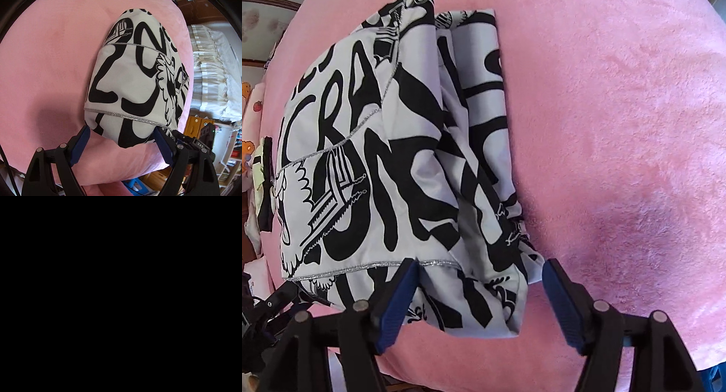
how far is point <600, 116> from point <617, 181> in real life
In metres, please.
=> 0.046
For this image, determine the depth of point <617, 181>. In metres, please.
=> 0.129
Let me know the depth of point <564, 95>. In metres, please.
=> 0.138
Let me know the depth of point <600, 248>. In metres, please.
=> 0.137
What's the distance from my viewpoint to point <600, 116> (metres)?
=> 0.130
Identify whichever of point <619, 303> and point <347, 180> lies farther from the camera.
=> point <347, 180>
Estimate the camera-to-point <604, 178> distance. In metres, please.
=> 0.133
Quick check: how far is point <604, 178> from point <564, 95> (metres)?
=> 0.064
